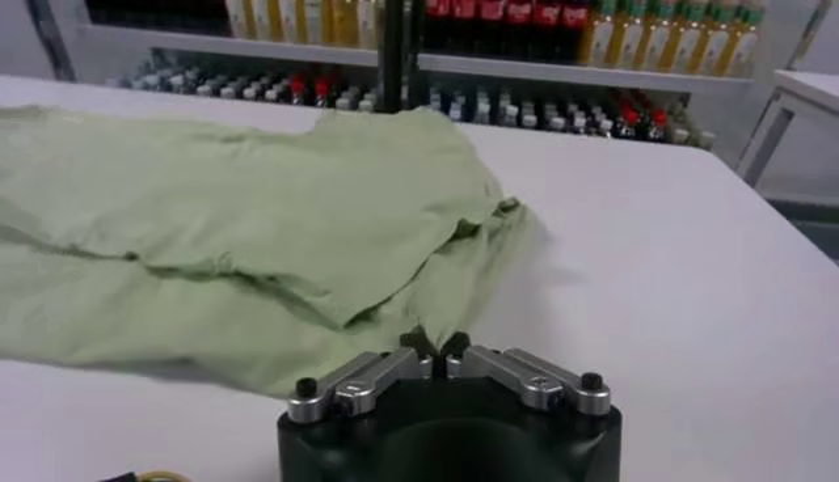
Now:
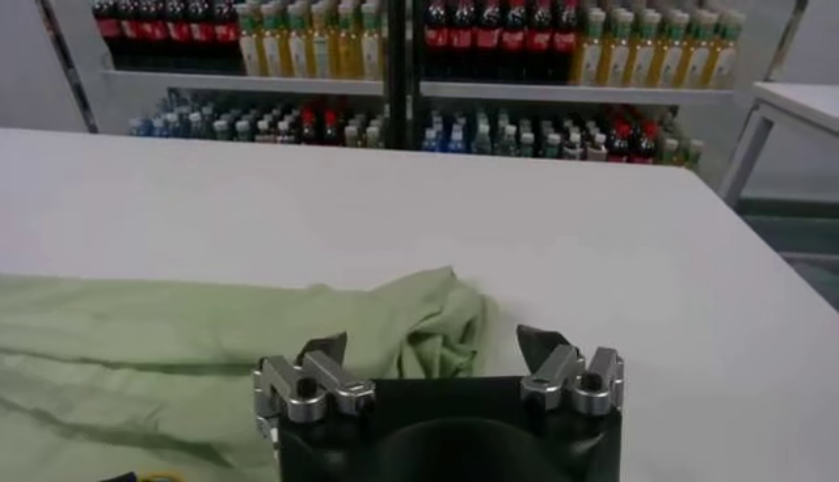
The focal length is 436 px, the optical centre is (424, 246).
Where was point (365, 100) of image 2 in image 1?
[359, 72]
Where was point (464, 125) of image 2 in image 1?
[463, 103]
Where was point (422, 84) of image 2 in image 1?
[420, 56]
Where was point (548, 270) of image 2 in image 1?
[546, 252]
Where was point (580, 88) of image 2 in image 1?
[588, 69]
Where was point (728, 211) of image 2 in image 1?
[755, 197]
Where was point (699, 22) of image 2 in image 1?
[719, 3]
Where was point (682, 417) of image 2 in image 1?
[711, 444]
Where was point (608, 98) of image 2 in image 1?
[617, 82]
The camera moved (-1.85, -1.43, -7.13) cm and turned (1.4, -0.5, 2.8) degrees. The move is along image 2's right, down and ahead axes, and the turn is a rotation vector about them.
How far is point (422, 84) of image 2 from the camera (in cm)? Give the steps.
Match in image 1: (420, 56)
Lens distortion: small
With the camera's turn undone = (420, 56) rotated by (-1.4, 0.5, -2.8) degrees = (415, 69)
Shift in y = 69 - 84 = -15 px
Pixels from centre = 69 - 246 = -177 px
Depth = (focal length * move down - pixels from centre * move ahead) / shift = (436 * (-1.43) - (-177) * (-7.13)) / (-15) = (-623.48 - 1262.01) / (-15) = -1885.49 / (-15) = 125.7 cm
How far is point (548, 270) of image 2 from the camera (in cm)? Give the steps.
Match in image 1: (546, 252)
Lens distortion: small
With the camera's turn undone = (546, 252) rotated by (-1.4, 0.5, -2.8) degrees = (551, 257)
Shift in y = 257 - 270 = -13 px
Pixels from centre = 257 - 246 = 11 px
Depth = (focal length * move down - pixels from centre * move ahead) / shift = (436 * (-1.43) - 11 * (-7.13)) / (-13) = (-623.48 - (-78.43)) / (-13) = -545.05 / (-13) = 41.9 cm
